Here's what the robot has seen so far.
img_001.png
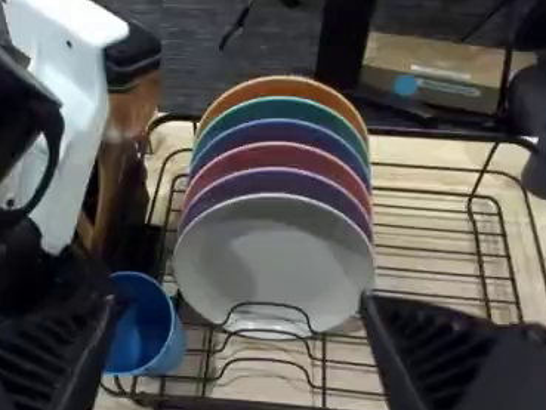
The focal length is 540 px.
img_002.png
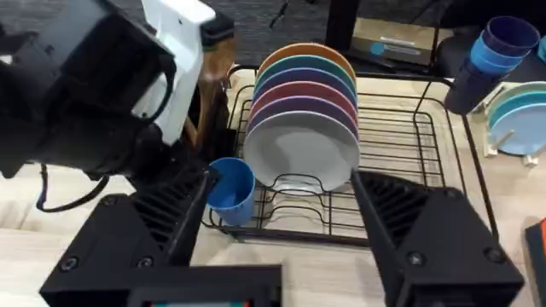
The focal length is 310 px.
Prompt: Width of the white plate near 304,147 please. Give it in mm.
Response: 172

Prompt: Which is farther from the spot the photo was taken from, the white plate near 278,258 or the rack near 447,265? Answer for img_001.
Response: rack

